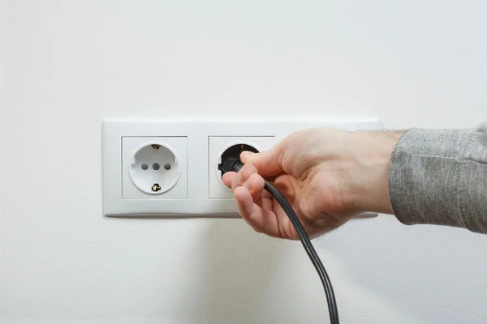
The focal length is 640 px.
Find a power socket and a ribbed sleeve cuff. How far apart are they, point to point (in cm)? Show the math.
Power socket: pixel (154, 168), depth ≈ 53.2 cm
Ribbed sleeve cuff: pixel (428, 176), depth ≈ 44.0 cm
Gap across the image ≈ 20.2 cm
Depth gap = 53.2 - 44.0 = 9.2 cm
Distance = √(gap across the image² + depth gap²) = √(20.2² + 9.2²) = 22.2 cm
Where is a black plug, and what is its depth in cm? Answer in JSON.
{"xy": [234, 158], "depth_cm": 52.8}
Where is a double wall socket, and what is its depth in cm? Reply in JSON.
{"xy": [186, 162], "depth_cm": 52.1}
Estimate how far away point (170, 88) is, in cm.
52.4
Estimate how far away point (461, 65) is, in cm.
52.4
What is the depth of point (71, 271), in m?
0.53
